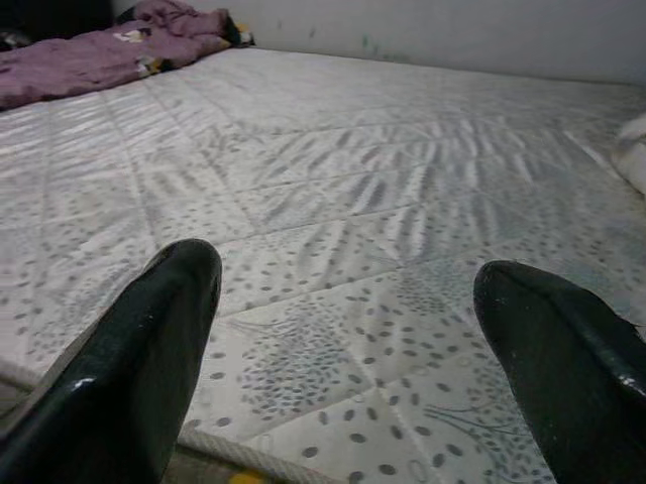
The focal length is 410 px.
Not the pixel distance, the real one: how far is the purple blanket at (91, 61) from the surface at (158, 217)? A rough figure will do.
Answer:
About 795 mm.
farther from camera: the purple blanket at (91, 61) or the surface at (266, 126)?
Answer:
The purple blanket at (91, 61).
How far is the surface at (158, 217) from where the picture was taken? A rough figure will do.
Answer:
About 432 mm.
